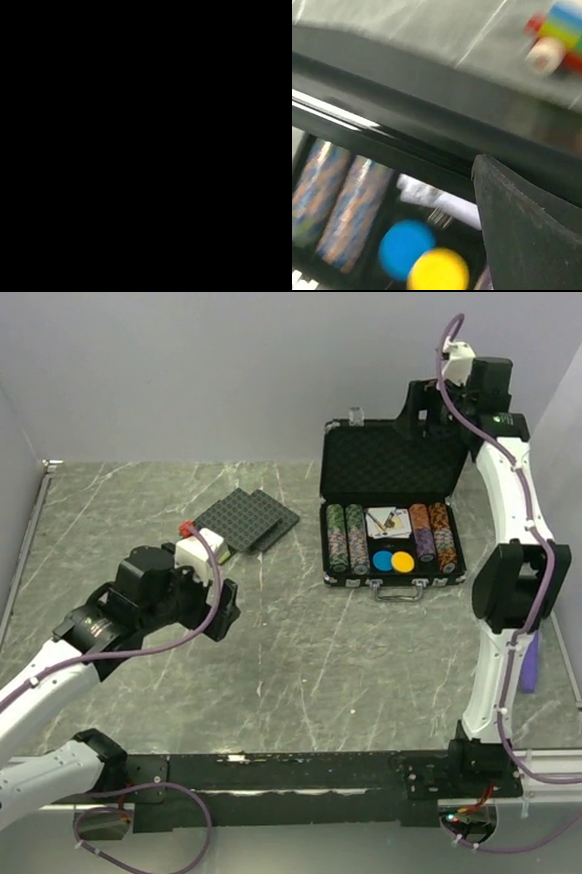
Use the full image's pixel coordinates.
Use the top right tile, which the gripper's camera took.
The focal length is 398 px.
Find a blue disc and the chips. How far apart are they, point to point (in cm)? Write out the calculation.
Blue disc: pixel (405, 249), depth: about 37.4 cm
Chips: pixel (340, 200), depth: about 36.9 cm
Offset in the image plane: about 7.7 cm
Depth offset = 37.4 - 36.9 = 0.5 cm
Straight-line distance = sqrt(offset in the image plane^2 + depth offset^2) = sqrt(7.7^2 + 0.5^2) = 7.7 cm
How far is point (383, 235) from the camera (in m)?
0.382
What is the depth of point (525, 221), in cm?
9.0
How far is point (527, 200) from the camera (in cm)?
9.6
